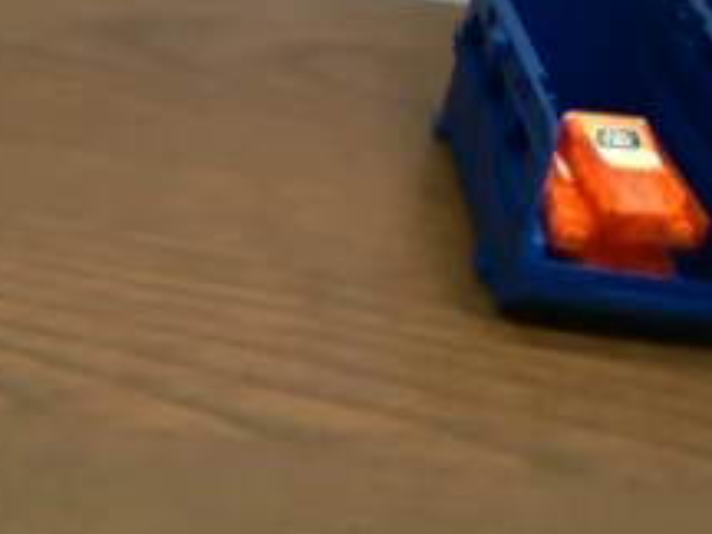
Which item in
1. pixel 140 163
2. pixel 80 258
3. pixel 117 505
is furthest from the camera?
pixel 140 163

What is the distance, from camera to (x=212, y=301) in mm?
375

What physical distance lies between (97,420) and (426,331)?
0.413ft

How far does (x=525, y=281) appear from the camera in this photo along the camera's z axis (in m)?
0.385

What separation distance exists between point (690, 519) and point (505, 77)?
165 millimetres

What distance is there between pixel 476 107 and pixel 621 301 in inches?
4.14

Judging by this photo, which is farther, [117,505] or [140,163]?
[140,163]

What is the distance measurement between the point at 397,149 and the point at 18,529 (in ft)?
0.840

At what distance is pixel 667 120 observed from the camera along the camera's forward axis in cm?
47.1

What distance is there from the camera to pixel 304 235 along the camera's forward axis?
418 mm

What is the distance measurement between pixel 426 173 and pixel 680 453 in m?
0.160

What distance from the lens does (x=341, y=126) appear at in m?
0.488

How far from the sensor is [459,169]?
46.3 centimetres

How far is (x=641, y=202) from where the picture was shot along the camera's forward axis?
0.407 m

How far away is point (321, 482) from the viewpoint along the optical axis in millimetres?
325

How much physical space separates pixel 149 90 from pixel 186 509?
0.232 m

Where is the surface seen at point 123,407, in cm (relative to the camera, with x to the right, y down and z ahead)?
(-7.2, 4.3, 32.9)

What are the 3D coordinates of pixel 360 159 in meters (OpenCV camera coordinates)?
(0.001, -0.048, 0.471)

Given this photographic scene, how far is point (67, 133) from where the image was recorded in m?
0.437

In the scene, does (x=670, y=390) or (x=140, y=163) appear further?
(x=140, y=163)

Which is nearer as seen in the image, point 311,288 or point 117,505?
point 117,505

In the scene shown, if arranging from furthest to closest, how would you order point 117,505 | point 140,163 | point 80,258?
1. point 140,163
2. point 80,258
3. point 117,505

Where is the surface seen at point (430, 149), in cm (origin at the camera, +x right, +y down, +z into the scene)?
(3.2, -5.4, 49.0)
